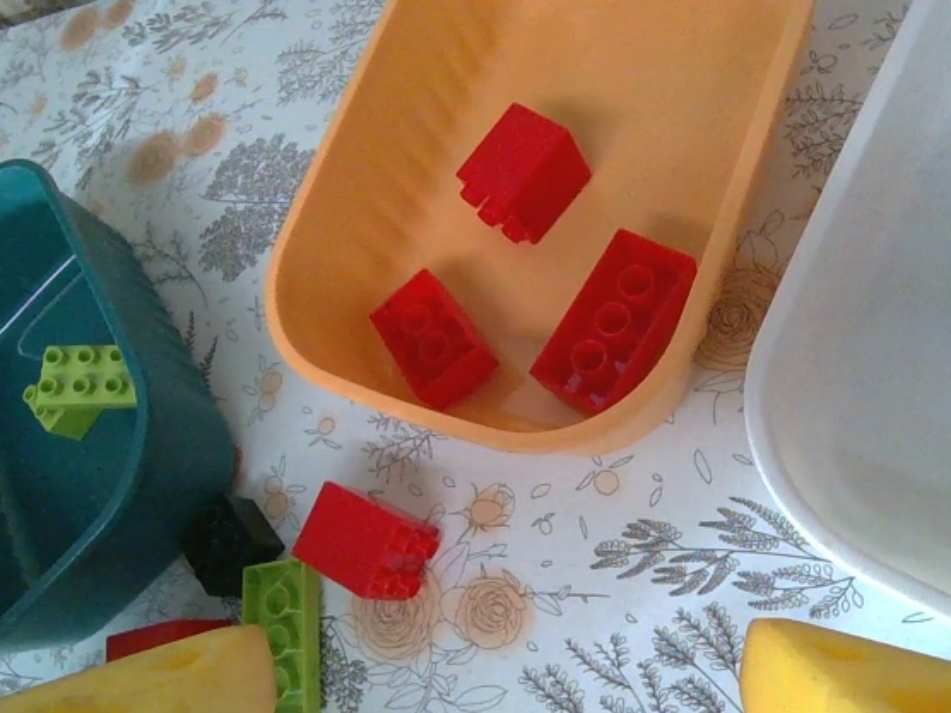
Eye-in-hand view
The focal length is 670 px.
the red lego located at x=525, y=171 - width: 1.7 inches.
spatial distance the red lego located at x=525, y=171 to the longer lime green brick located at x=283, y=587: 7.6 inches.
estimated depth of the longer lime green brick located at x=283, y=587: 10.8 inches.
